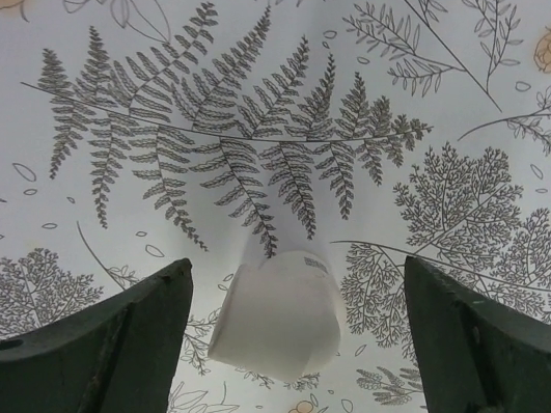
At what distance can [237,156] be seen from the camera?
0.563 ft

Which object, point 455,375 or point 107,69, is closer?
point 455,375

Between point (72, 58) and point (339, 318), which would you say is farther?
point (339, 318)

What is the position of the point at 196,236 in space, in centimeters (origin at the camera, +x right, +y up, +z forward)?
(-3.4, -1.3, 17.8)

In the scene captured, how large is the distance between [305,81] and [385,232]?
0.245 feet

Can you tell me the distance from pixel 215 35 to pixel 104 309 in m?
0.11

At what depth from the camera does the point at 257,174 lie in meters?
0.17

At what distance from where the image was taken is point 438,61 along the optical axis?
0.543 feet

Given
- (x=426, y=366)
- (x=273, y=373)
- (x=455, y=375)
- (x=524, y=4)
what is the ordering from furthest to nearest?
(x=524, y=4), (x=273, y=373), (x=426, y=366), (x=455, y=375)

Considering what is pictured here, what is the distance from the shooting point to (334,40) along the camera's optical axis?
163 millimetres

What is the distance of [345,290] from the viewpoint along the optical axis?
186mm

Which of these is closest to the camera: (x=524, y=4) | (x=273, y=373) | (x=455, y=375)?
(x=455, y=375)

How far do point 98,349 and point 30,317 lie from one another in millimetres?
126

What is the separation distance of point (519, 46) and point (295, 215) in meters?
0.12

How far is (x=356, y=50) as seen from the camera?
0.16 metres

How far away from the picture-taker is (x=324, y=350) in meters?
0.14

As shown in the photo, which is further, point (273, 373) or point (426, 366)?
point (273, 373)

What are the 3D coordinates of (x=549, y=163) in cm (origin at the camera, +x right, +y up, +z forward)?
(12.5, 2.0, 17.6)

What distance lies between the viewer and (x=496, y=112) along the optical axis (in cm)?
17.1

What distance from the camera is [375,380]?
7.77 inches

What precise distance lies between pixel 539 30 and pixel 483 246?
0.10 m

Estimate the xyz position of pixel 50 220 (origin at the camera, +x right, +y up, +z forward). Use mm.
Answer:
(-94, -6, 175)

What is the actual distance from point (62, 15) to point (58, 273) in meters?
0.10
